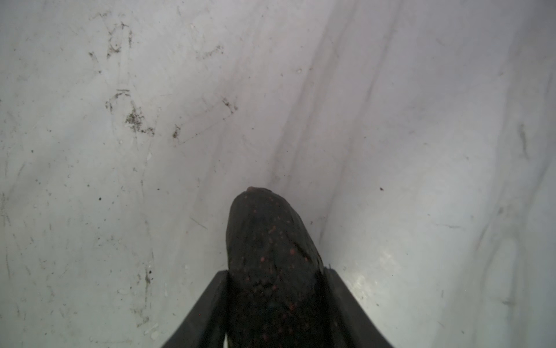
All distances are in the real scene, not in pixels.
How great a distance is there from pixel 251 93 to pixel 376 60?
8.9 centimetres

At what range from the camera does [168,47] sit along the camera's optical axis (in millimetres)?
153

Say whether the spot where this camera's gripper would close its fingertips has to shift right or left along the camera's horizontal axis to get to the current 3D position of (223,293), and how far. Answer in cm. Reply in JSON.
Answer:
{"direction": "left", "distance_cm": 2.0}

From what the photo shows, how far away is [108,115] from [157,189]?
71 millimetres

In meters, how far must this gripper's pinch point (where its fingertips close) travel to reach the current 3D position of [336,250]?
0.05

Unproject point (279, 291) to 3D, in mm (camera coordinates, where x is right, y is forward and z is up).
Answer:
(2, 74, -44)

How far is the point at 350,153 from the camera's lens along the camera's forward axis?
12.8cm

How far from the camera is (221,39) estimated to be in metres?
0.15

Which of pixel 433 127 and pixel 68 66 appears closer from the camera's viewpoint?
pixel 433 127

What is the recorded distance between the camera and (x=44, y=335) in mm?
139

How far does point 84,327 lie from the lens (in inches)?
5.37

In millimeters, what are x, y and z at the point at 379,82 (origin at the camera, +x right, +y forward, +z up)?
(70, 131, 53)

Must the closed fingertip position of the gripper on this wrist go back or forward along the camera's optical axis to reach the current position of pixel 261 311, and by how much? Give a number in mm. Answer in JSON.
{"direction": "back", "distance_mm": 23}

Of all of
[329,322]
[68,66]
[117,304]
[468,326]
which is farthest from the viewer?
[68,66]

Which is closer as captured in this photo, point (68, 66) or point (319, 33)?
point (319, 33)

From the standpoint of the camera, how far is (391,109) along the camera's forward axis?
0.421 feet

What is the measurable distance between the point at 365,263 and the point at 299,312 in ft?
0.22

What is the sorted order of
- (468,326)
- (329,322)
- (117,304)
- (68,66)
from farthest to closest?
(68,66)
(117,304)
(468,326)
(329,322)

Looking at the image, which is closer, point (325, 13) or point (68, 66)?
point (325, 13)

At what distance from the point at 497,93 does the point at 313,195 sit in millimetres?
129

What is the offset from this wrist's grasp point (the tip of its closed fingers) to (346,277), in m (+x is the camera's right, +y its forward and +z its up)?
(0.045, 0.026, -0.012)

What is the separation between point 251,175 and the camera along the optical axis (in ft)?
0.44

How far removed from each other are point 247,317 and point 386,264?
90 mm

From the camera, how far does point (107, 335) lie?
0.13 meters

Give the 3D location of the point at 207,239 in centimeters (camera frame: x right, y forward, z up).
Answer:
(-4.6, 13.3, -4.6)

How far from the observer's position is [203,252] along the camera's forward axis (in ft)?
0.43

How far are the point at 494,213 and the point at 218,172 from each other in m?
0.17
